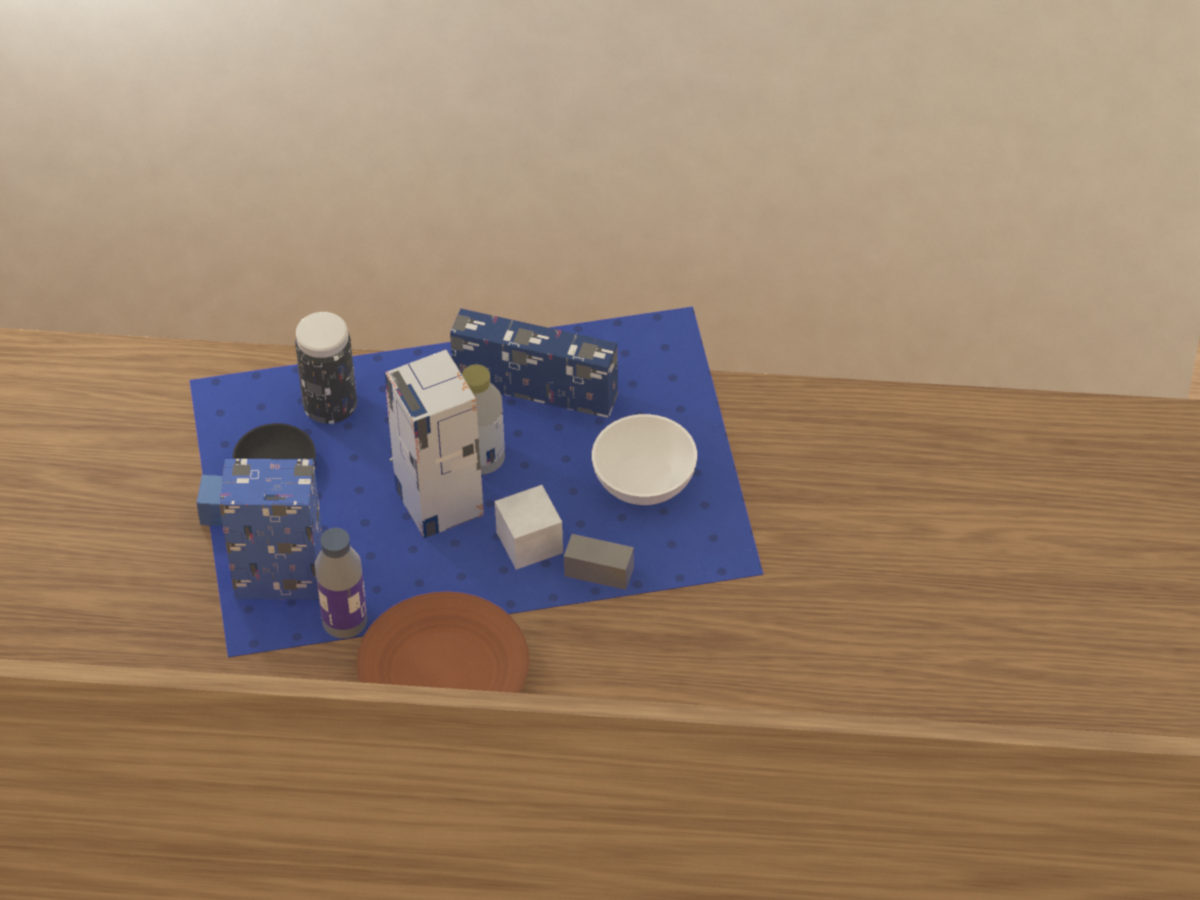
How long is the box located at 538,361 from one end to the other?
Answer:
I'd put the box located at 538,361 at 0.19 meters.
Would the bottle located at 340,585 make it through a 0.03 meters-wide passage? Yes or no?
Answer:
no
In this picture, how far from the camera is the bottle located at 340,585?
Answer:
The depth is 3.59 meters.
